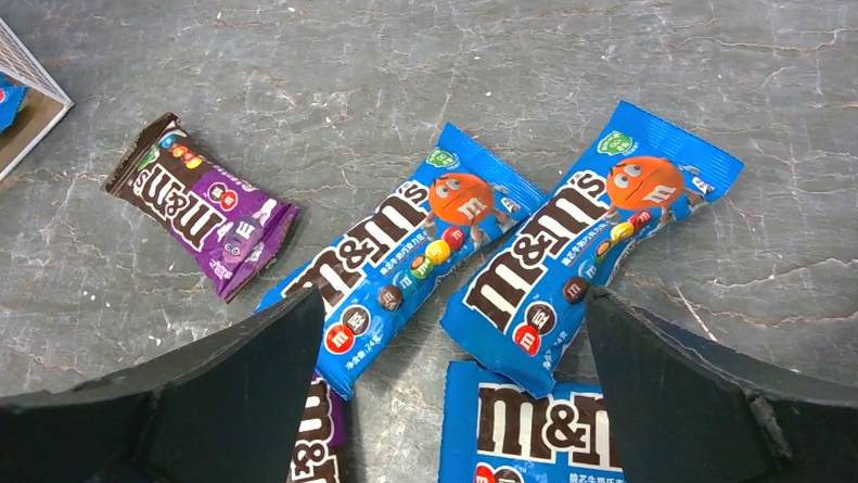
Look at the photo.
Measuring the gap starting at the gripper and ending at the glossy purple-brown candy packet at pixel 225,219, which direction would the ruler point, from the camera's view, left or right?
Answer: Left.
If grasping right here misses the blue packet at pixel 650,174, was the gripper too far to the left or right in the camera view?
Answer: Left.
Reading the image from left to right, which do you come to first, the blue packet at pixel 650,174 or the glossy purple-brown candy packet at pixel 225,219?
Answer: The glossy purple-brown candy packet.
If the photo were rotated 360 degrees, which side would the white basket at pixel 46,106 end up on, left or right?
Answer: Left.
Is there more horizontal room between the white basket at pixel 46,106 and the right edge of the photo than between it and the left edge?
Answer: Yes.
